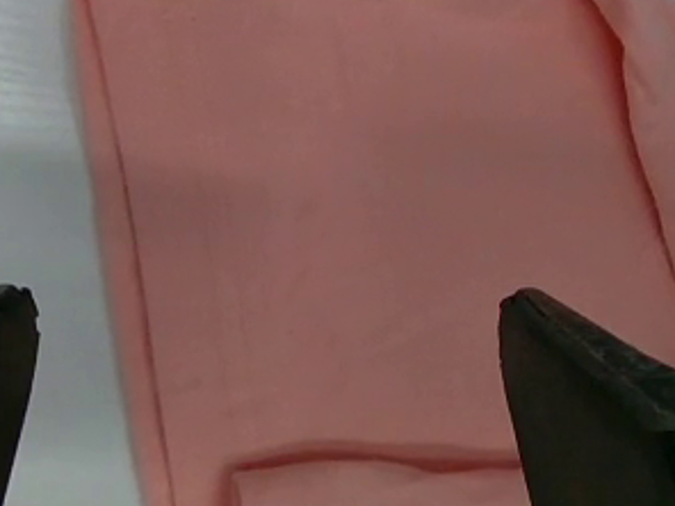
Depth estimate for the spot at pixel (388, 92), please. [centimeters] 23.6 cm.
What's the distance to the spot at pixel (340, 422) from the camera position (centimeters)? 25.1 cm.
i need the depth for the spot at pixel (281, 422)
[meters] 0.247 m.
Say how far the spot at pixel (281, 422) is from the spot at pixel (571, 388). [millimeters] 144 mm.
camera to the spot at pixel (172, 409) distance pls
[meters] 0.239 m.
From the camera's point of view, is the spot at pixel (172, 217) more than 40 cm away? No.
